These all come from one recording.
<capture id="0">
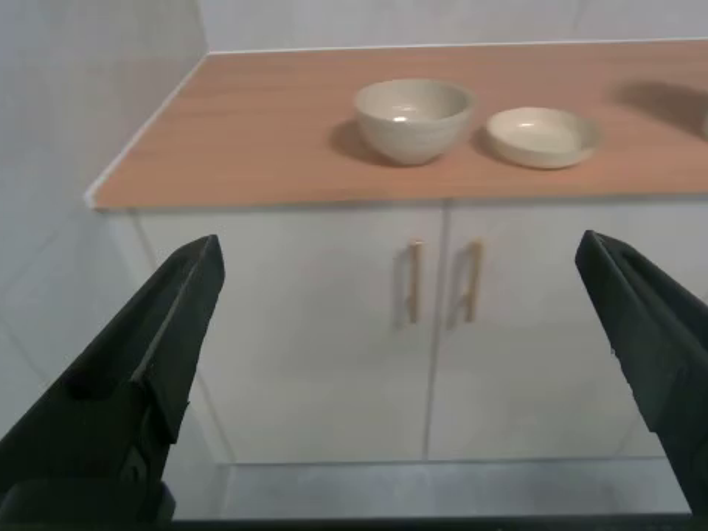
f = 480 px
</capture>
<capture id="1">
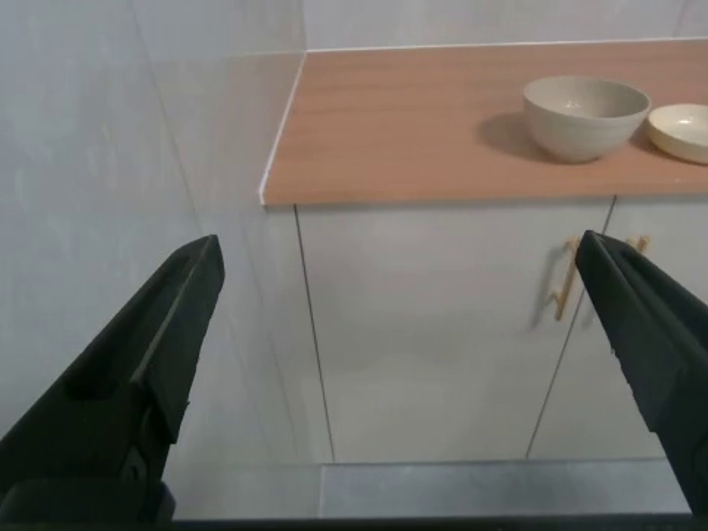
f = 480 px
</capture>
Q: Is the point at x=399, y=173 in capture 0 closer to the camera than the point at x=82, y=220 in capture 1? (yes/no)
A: no
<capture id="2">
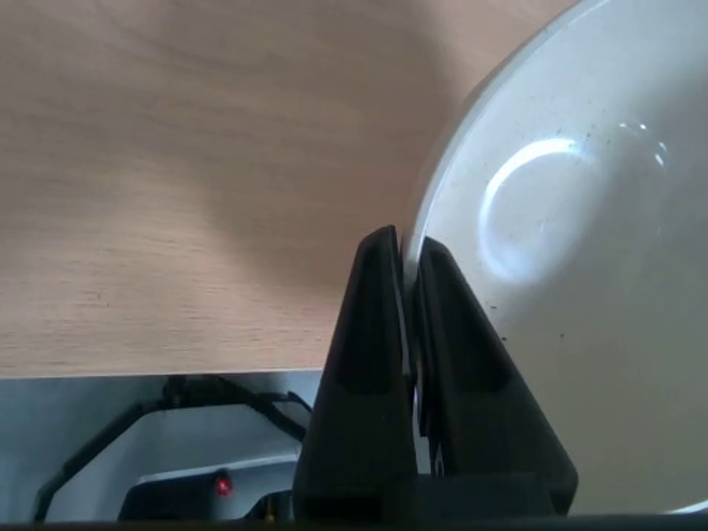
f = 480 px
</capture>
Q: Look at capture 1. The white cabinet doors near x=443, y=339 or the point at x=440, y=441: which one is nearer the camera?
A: the white cabinet doors near x=443, y=339
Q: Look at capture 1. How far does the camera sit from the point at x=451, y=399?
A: 85.2 cm
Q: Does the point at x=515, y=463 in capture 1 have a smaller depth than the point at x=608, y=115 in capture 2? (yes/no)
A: no
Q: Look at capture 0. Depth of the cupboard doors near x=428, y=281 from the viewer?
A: 66.1 cm
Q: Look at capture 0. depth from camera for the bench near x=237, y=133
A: 67.2 cm
